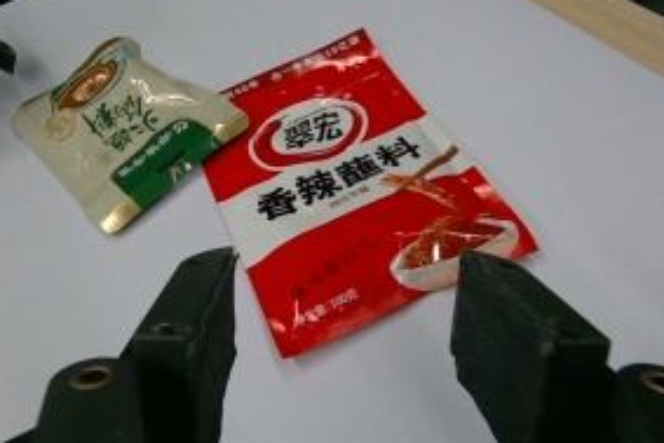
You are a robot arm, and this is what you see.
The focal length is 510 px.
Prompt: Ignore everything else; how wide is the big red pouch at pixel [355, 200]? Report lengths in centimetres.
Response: 15.6

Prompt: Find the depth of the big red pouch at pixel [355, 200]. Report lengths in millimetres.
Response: 314

